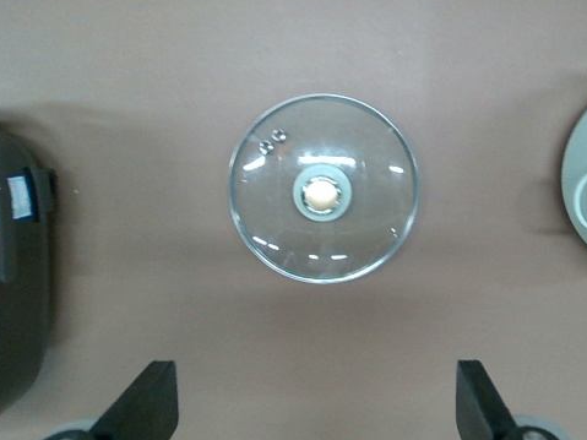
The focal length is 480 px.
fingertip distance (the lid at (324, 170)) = 42.7 centimetres
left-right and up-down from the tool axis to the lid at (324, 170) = 2.0 centimetres to the left, 5.1 centimetres up
